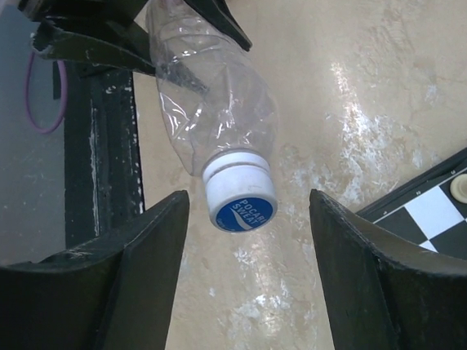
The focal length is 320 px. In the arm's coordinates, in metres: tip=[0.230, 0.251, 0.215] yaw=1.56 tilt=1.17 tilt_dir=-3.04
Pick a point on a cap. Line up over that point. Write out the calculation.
Cap: at (241, 199)
Where the gripper would land: (247, 197)
Error right in the image ≈ 0.003 m
Error up in the image ≈ -0.004 m
Image right, in the arm's axes = (cos(yaw), sin(yaw)) = (cos(1.56), sin(1.56)) = (0.011, 1.000)
Image up, in the arm's axes = (-sin(yaw), cos(yaw)) = (-1.000, 0.011)
Move = error right × image right + error up × image up = 0.003 × (0.011, 1.000) + (-0.004) × (-1.000, 0.011) = (0.004, 0.003) m
New position = tip + move = (0.230, 0.251) + (0.004, 0.003) = (0.234, 0.254) m
Length of the move = √(0.004² + 0.003²) = 0.005 m
Lined up already (within 0.02 m)? 0.005 < 0.02, so yes
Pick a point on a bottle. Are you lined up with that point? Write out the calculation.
Bottle: at (217, 105)
Where the gripper would land: (247, 197)
Error right in the image ≈ -0.011 m
Error up in the image ≈ 0.042 m
Image right, in the arm's axes = (cos(yaw), sin(yaw)) = (cos(1.56), sin(1.56)) = (0.011, 1.000)
Image up, in the arm's axes = (-sin(yaw), cos(yaw)) = (-1.000, 0.011)
Move = error right × image right + error up × image up = -0.011 × (0.011, 1.000) + 0.042 × (-1.000, 0.011) = (-0.042, -0.011) m
New position = tip + move = (0.230, 0.251) + (-0.042, -0.011) = (0.188, 0.240) m
Length of the move = √((-0.042)² + (-0.011)²) = 0.043 m
Lined up (within 0.02 m)? 0.043 ≥ 0.02, so no
